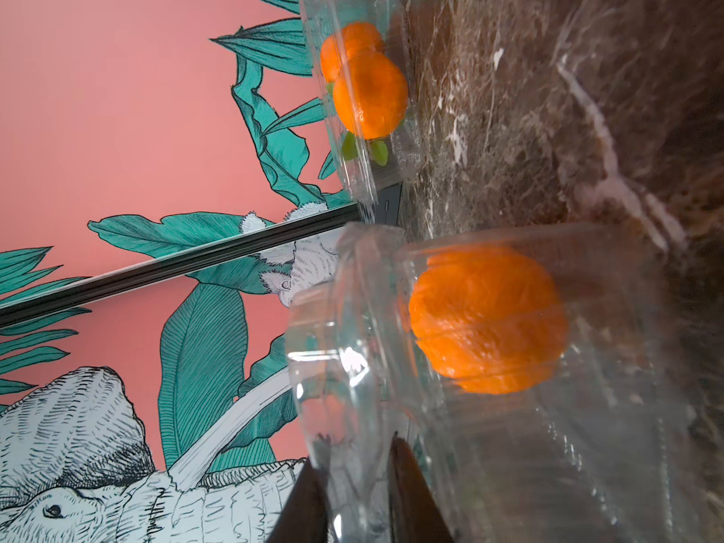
How far is pixel (568, 35) from me, looking through this camera? Give it in mm. No need to be exact. Spell it out.
Answer: One hundred eight millimetres.
More than 340 millimetres between the camera and pixel (385, 85)? Reply YES or NO.
Answer: NO.
Looking at this photo, what's the depth of pixel (104, 315)? Give it in mm. No need to be exact. Spell it out.
Answer: Six hundred eighty-six millimetres.
